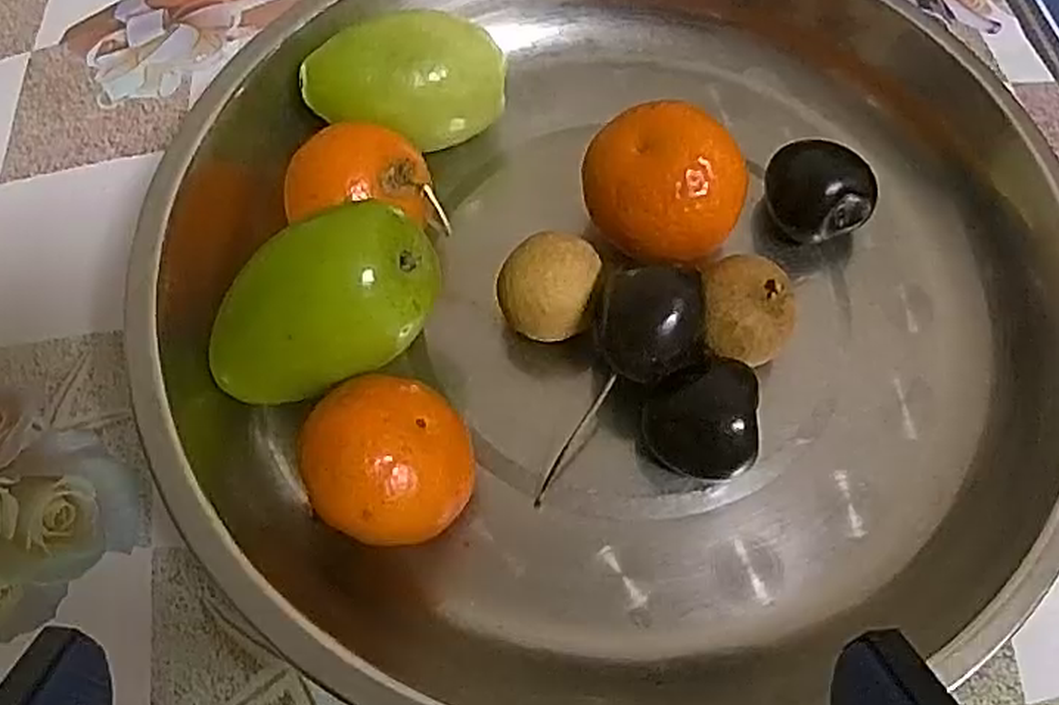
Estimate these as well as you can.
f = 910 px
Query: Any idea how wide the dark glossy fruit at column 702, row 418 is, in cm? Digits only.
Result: 2.5
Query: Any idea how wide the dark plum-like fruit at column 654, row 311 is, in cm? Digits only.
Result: 2.3
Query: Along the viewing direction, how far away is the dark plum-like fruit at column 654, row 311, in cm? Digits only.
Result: 18.9
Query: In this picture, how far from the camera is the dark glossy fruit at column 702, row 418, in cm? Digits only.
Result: 18.6
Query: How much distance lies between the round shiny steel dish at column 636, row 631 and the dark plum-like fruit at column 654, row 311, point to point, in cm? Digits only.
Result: 6.9
